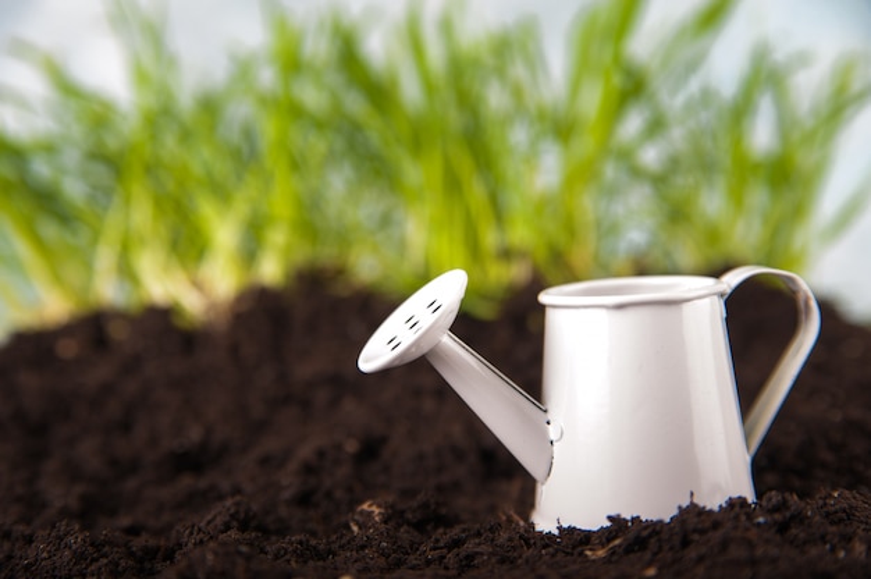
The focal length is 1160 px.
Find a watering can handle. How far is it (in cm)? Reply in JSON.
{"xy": [786, 358], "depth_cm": 27.8}
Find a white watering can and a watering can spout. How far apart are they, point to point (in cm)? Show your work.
White watering can: pixel (612, 391), depth ≈ 25.1 cm
Watering can spout: pixel (461, 370), depth ≈ 25.7 cm
Offset in the image plane ≈ 3.3 cm
Depth offset = 25.7 - 25.1 = 0.6 cm
Total distance = √(offset in the image plane² + depth offset²) = √(3.3² + 0.6²) = 3.4 cm
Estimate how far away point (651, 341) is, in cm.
24.9
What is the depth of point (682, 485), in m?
0.250
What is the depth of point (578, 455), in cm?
25.6
